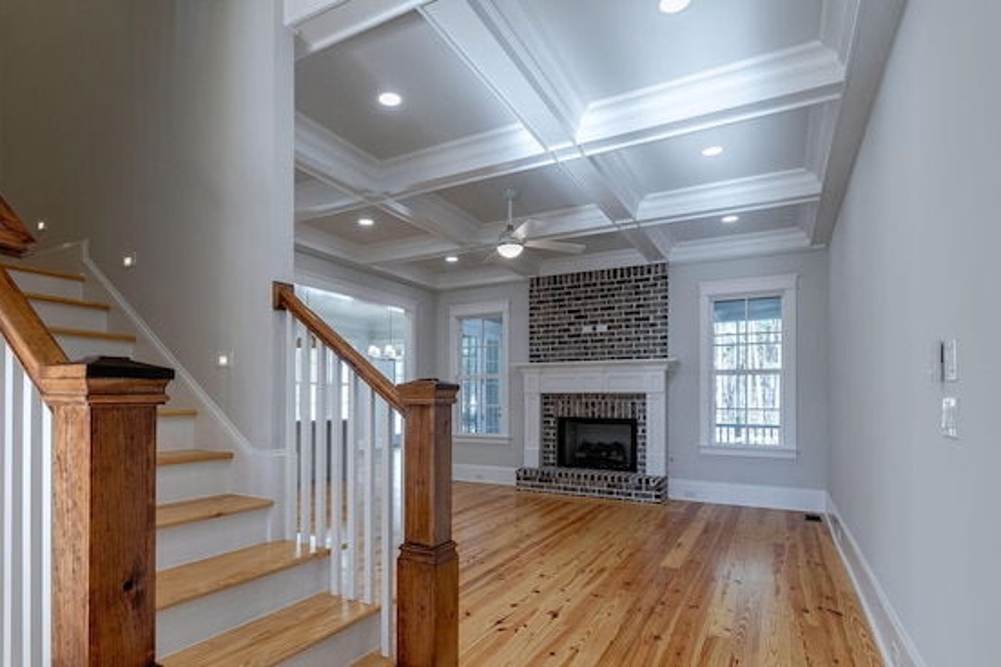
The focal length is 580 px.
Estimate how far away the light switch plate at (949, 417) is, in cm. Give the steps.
Endpoints: (949, 396), (949, 438)
Real span ≈ 13.1 cm
Apparent span = 438 − 396 = 42 px
Depth = focal length × real span / apparent span = 580 × 13.1 / 42 = 180.9 cm
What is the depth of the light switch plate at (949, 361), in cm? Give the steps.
Endpoints: (948, 339), (949, 382)
Real span ≈ 13.3 cm
Apparent span = √((949 − 948)² + (382 − 339)²) = 43 px
Depth = focal length × real span / apparent span = 580 × 13.3 / 43 = 179.4 cm
